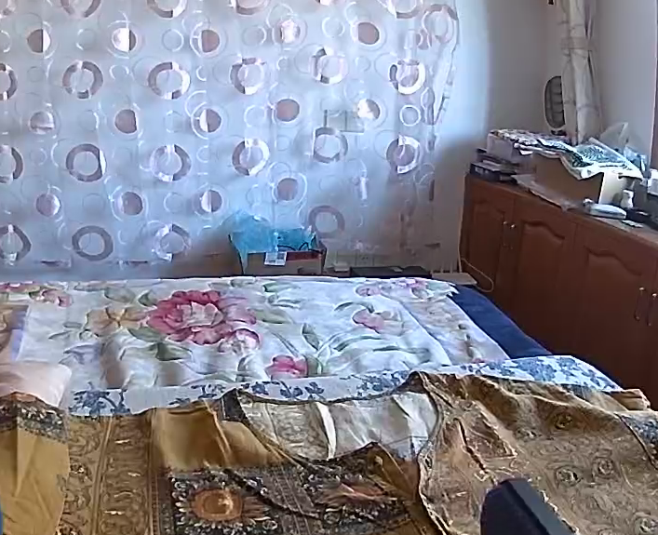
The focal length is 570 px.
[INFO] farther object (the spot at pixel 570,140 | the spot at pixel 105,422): The spot at pixel 570,140
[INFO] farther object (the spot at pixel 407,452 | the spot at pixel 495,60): The spot at pixel 495,60
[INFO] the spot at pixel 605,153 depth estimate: 1.91 metres
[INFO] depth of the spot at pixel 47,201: 1.98 metres
